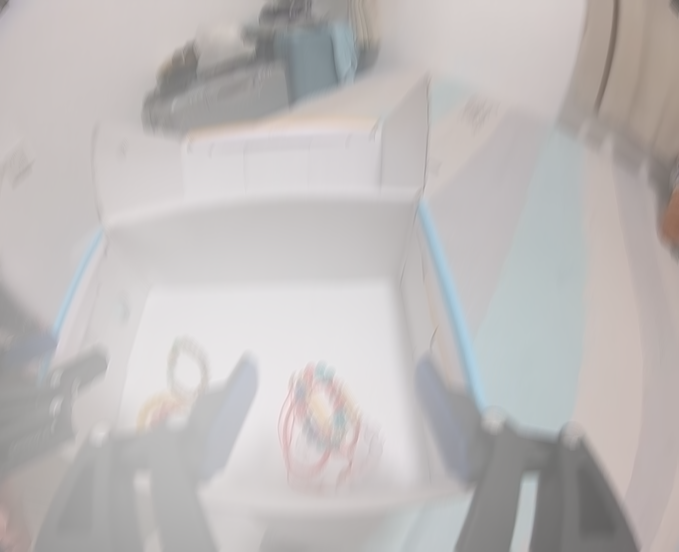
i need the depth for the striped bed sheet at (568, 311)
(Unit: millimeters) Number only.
308
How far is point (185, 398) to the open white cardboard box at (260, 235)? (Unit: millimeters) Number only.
181
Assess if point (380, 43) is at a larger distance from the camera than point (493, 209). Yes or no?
Yes.
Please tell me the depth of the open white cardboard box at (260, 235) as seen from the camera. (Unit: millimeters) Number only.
277
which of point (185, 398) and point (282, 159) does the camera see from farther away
point (282, 159)
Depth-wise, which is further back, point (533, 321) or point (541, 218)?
point (541, 218)
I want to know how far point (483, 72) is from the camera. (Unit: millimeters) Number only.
843
